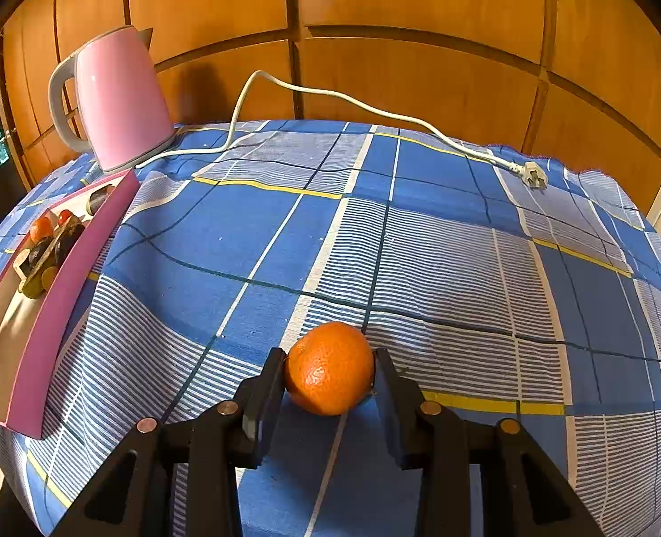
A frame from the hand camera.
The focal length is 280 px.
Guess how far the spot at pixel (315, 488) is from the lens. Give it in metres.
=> Its depth is about 0.087 metres.
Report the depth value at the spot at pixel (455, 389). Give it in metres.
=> 0.119 metres or so.
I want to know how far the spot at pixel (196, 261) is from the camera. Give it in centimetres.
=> It's 18.2 centimetres away.
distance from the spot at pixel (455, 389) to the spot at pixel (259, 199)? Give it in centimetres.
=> ~21.1 centimetres
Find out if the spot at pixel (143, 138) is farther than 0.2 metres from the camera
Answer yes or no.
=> Yes.
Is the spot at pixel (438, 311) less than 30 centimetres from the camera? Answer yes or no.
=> Yes.
